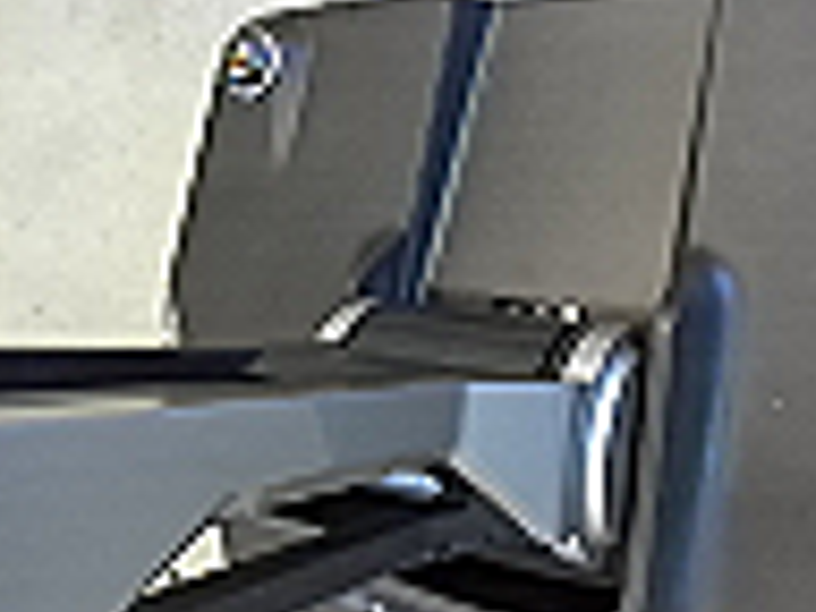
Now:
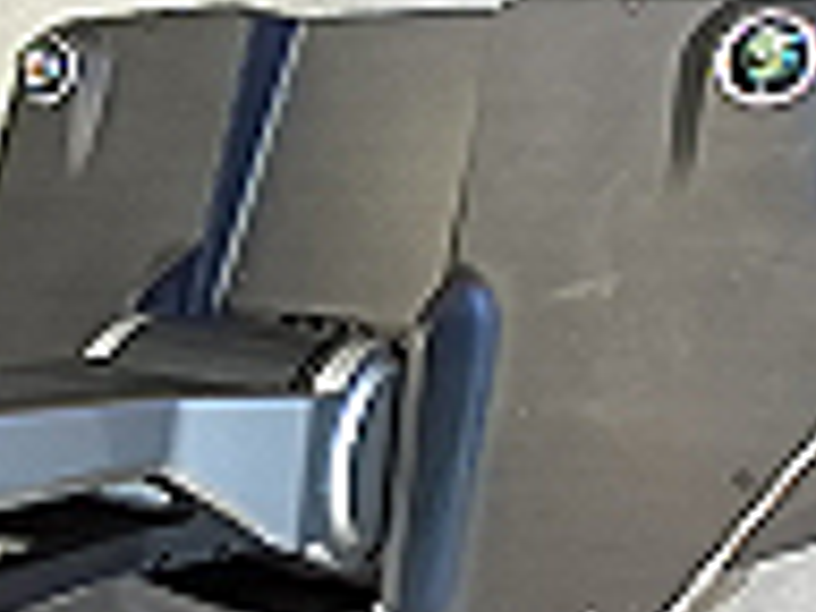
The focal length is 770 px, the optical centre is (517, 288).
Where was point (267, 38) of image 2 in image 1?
[467, 21]
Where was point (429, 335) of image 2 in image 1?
[675, 321]
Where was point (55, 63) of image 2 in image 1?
[258, 54]
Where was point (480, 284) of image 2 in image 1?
[724, 267]
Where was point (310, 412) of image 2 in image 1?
[571, 400]
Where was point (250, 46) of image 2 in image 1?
[452, 30]
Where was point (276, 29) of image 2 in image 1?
[474, 12]
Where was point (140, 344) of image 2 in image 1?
[370, 327]
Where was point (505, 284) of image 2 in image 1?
[751, 267]
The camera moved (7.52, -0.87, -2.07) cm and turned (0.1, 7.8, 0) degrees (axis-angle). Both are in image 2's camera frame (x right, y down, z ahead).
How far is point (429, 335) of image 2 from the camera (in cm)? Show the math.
Same point in image 1: (675, 321)
Lens distortion: small
Without the rotation = (675, 321) rotated by (-0.1, -7.8, 0) degrees = (568, 322)
Shift in x = 568 - 429 = 139 px
Pixels from centre = 568 - 517 = 51 px
Depth = (focal length × move right - pixels from centre × move ahead) / shift = (770 × 7.52 - 51 × (-2.07)) / 139 = (5790.4 - (-105.57)) / 139 = 5895.97 / 139 = 42.4 cm
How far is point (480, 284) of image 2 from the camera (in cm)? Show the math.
Same point in image 1: (724, 267)
Lens distortion: small
Without the rotation = (724, 267) rotated by (-0.1, -7.8, 0) degrees = (615, 269)
Shift in x = 615 - 480 = 135 px
Pixels from centre = 615 - 517 = 98 px
Depth = (focal length × move right - pixels from centre × move ahead) / shift = (770 × 7.52 - 98 × (-2.07)) / 135 = (5790.4 - (-202.86)) / 135 = 5993.26 / 135 = 44.4 cm
